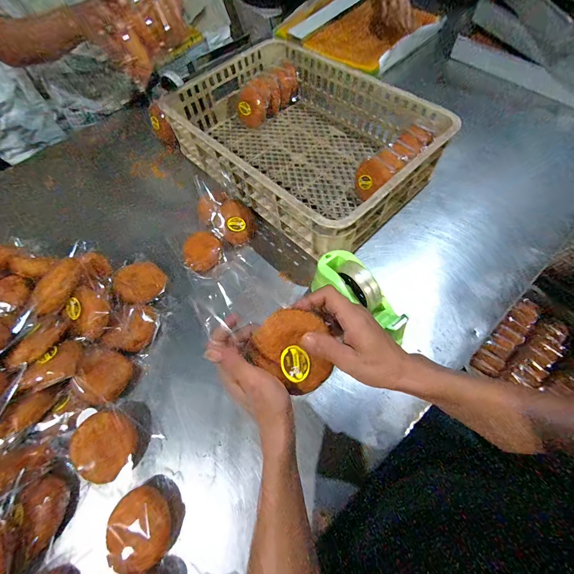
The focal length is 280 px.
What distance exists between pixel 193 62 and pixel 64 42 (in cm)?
129.1

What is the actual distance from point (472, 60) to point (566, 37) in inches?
9.30

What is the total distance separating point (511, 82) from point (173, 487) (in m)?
1.353

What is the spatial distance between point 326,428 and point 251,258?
381 millimetres

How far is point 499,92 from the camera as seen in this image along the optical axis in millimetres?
919

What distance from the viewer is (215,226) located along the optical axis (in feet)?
2.062

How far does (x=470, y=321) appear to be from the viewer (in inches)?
21.41

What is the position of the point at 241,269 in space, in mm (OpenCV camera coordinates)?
(-104, -40, 649)

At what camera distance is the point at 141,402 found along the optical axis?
50.4 cm

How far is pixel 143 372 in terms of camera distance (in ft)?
1.748

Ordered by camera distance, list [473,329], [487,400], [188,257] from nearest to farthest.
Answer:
[487,400] → [473,329] → [188,257]

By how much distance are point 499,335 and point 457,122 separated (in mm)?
711

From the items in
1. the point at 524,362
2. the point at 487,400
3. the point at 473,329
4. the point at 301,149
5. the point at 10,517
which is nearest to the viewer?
the point at 487,400

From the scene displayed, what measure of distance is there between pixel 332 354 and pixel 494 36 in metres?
1.228

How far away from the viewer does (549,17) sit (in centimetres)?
73.6

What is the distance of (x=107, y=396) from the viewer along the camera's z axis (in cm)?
48.3

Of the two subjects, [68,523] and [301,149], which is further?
[301,149]

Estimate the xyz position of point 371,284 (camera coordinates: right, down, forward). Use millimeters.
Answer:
(136, -4, 456)

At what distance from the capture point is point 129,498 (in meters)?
0.423

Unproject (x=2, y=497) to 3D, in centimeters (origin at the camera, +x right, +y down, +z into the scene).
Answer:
(-40.2, 29.8, 40.2)

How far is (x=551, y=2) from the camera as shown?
713mm

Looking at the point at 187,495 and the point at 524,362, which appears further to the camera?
the point at 524,362

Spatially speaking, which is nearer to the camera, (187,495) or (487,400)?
(487,400)
